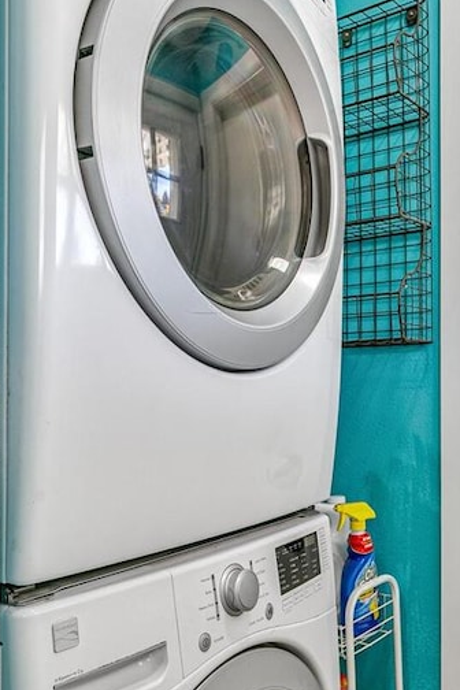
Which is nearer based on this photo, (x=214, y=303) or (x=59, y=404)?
(x=59, y=404)

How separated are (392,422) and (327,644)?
592 millimetres

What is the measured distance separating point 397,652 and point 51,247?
112 centimetres

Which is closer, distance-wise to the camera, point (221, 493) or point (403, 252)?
point (221, 493)

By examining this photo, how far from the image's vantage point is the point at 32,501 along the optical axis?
2.47 feet

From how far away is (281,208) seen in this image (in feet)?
3.76

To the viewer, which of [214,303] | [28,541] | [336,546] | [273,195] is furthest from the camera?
[336,546]

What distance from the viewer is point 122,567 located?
0.87 m

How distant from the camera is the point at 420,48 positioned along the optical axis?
5.27 ft

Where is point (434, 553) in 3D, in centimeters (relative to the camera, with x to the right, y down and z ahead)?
(44, 45, 154)

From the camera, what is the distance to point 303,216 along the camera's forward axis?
3.88ft

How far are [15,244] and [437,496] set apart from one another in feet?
3.61

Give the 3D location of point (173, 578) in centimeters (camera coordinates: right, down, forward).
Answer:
(-7, 29, 90)

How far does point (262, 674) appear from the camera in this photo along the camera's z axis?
1.01m

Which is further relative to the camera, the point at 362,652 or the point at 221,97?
the point at 362,652

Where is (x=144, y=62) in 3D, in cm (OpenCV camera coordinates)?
(-10, -32, 85)

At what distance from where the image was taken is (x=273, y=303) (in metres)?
1.09

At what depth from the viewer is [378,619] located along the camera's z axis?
4.98 feet

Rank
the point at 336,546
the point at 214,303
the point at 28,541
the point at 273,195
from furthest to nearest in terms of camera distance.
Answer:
the point at 336,546
the point at 273,195
the point at 214,303
the point at 28,541

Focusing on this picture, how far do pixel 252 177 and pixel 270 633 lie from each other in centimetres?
66

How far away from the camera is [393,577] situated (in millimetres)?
1550

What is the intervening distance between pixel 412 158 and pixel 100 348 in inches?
41.0

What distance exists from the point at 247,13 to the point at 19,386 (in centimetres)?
63
